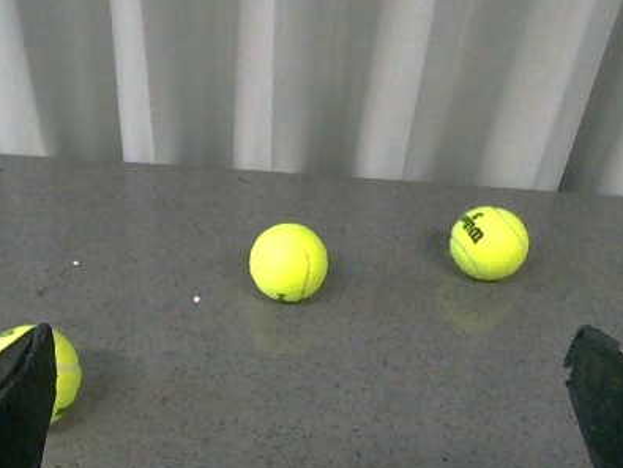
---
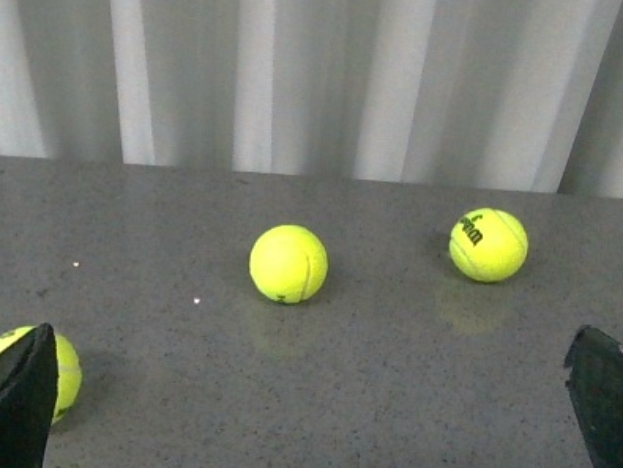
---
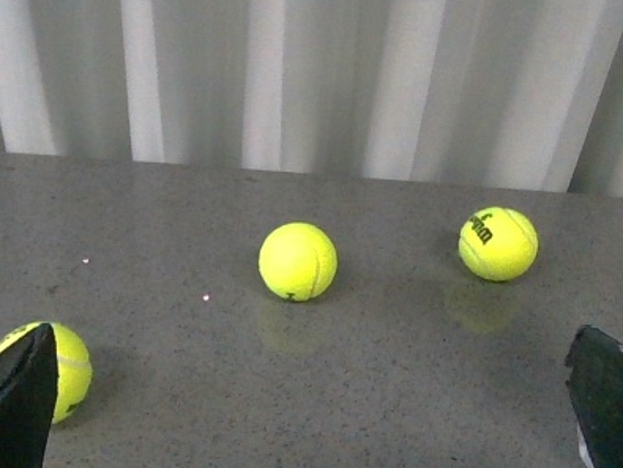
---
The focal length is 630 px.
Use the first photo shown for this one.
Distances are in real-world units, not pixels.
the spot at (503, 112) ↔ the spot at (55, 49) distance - 52.3 cm
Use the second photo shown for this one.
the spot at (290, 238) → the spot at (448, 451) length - 20.2 cm
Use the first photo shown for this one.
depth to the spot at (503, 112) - 74.8 cm
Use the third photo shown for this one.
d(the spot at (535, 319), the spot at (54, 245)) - 44.9 cm
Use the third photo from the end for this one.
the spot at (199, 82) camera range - 72.0 cm
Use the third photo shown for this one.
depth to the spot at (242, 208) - 68.4 cm
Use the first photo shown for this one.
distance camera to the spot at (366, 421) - 45.3 cm
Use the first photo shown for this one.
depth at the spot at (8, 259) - 56.0 cm
